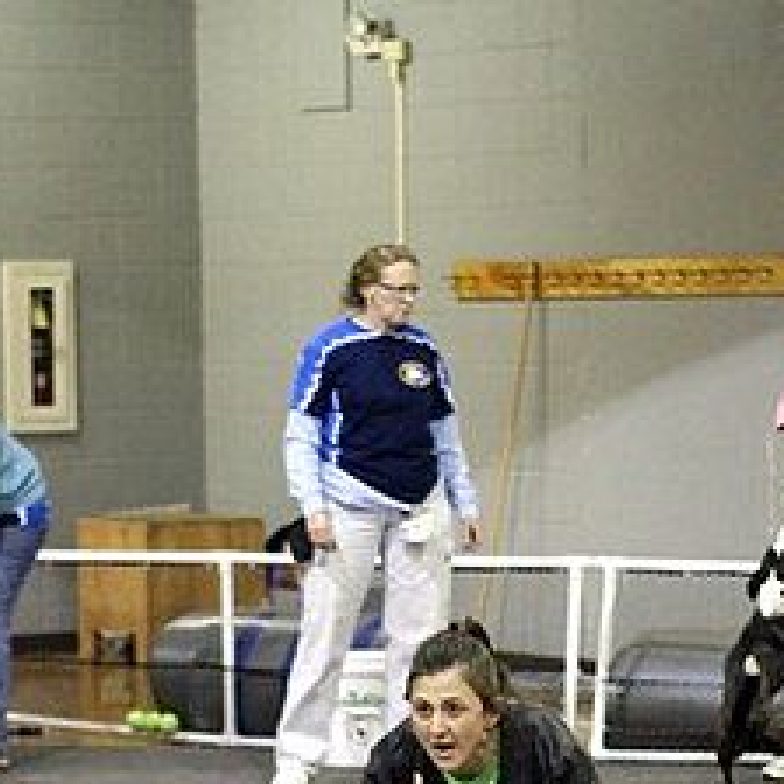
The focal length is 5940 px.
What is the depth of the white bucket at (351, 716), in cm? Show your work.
Edges: (371, 647), (351, 770)
Physical size ≈ 37.7 cm
Size in the image = sqrt((371 - 351)^2 + (770 - 647)^2) = 125 px
Depth = focal length * physical size / size in the image = 5940 * 37.7 / 125 = 1791.5 cm
